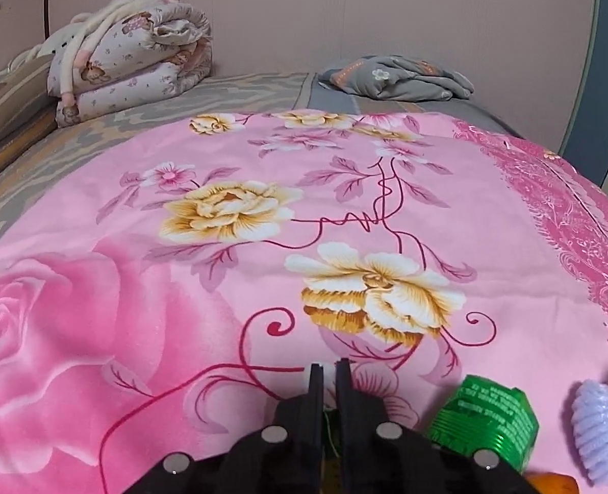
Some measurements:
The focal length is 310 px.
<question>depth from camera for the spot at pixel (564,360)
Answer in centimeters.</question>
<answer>12.9 cm</answer>
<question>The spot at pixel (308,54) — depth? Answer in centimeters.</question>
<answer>124.9 cm</answer>
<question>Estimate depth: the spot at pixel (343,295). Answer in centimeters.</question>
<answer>17.0 cm</answer>
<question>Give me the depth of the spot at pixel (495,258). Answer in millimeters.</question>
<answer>204 mm</answer>
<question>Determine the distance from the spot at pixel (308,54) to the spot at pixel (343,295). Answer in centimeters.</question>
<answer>141.6 cm</answer>
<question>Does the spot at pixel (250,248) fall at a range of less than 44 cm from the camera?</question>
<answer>yes</answer>
